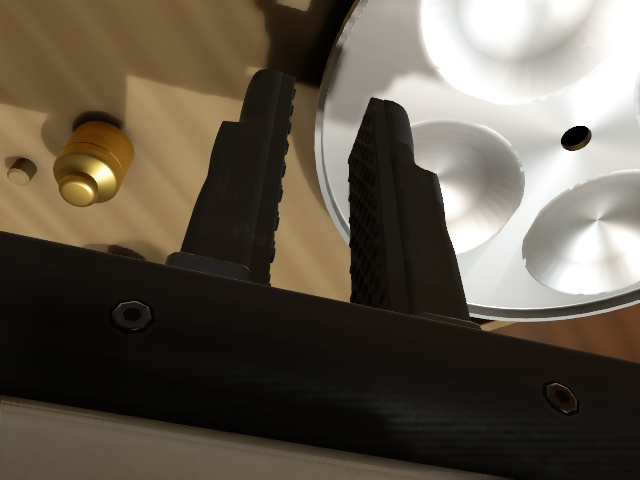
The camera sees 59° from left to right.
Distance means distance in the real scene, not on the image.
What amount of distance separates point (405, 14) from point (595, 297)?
14.5cm

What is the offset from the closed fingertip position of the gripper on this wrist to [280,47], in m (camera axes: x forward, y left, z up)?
(0.030, 0.014, 0.029)

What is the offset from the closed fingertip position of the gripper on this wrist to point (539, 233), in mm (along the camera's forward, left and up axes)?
(66, -83, -30)

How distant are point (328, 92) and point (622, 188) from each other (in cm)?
11.5

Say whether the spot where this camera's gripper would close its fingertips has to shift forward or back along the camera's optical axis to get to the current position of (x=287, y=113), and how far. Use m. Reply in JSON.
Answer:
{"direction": "back", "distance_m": 0.023}

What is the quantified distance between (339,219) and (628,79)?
10.1cm

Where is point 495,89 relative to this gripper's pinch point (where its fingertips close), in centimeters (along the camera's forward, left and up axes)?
(2.5, -5.3, 1.5)

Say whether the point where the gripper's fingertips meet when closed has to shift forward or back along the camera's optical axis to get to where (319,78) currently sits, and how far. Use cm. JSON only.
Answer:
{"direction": "forward", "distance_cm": 3.7}

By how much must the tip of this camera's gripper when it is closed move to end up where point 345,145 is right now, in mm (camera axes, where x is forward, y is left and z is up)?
(38, -8, -1)

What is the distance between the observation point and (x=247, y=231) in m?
0.09

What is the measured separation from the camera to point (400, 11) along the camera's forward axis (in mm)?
158

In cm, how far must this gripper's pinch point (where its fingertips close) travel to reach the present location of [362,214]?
4.0

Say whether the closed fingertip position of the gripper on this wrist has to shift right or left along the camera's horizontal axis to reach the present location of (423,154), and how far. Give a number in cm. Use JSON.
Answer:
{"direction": "right", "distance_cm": 3.6}

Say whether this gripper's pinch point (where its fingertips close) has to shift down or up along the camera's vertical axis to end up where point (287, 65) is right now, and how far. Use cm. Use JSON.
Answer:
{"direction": "up", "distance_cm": 2.5}

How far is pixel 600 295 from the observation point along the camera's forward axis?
231mm

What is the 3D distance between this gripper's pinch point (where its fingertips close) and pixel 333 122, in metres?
0.03

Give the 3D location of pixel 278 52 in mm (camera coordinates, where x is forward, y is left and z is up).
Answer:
(180, 13, 60)

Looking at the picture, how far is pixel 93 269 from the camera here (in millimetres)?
63

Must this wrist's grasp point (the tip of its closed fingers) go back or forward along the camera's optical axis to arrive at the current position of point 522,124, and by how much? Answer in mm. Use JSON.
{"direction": "forward", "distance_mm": 31}

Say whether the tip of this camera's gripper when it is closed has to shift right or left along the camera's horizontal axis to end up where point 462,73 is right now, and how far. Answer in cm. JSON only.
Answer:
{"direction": "right", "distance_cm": 4.2}
